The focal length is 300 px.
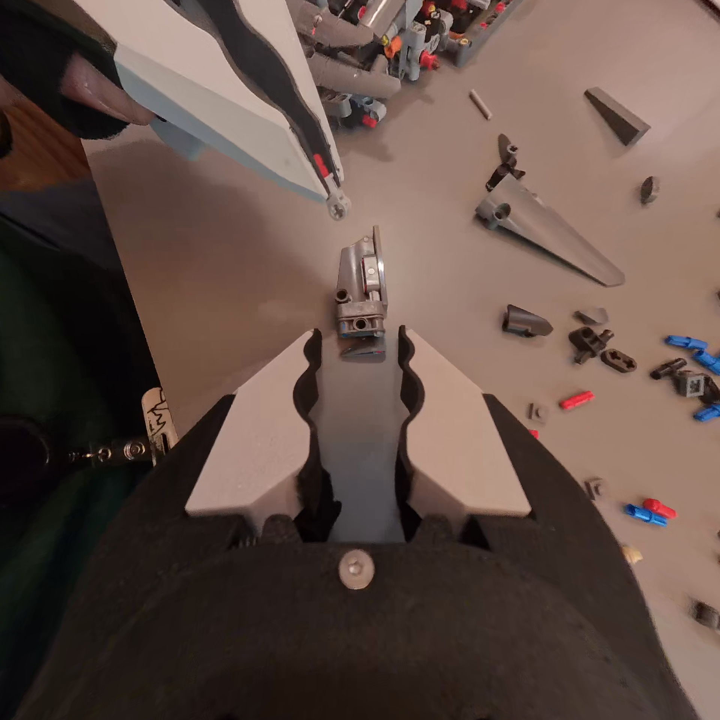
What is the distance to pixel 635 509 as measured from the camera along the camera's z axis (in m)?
0.13

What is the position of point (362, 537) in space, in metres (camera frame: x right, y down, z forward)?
(0.001, 0.079, 0.134)

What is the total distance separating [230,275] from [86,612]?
0.15 m

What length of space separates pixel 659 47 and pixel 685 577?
0.32 meters

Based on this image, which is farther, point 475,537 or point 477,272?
point 477,272

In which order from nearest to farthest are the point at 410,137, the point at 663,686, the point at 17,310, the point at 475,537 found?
the point at 663,686 → the point at 475,537 → the point at 17,310 → the point at 410,137

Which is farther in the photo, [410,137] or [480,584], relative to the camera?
[410,137]

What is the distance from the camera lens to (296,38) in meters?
0.10

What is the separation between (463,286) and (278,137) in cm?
11.2

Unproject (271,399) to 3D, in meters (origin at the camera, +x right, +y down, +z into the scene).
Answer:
(-0.026, 0.012, 0.090)

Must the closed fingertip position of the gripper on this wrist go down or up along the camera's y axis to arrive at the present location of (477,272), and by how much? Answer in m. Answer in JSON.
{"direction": "up", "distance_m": 0.034}

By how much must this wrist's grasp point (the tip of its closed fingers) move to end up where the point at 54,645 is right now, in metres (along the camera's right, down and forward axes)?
(-0.045, 0.057, -0.108)

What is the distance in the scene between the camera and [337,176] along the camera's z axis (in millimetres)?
116

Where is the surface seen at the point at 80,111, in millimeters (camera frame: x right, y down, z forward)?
(-95, -85, 103)

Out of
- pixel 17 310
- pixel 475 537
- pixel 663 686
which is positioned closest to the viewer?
pixel 663 686

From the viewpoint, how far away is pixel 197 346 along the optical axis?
6.22 inches

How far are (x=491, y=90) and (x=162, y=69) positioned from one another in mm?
210

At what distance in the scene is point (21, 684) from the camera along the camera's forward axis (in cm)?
11.4

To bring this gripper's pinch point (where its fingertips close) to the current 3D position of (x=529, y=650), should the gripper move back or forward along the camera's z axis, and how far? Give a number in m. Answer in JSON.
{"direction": "back", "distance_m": 0.111}

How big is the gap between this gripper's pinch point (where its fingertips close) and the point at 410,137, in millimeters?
136

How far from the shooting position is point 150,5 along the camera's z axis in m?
0.08

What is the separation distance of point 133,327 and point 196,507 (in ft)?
0.50

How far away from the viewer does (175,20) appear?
8.1 centimetres

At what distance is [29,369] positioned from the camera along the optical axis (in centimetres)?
12.4

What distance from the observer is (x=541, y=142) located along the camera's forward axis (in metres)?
0.19

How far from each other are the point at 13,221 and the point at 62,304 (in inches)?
6.88

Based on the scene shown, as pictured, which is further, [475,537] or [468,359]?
[468,359]
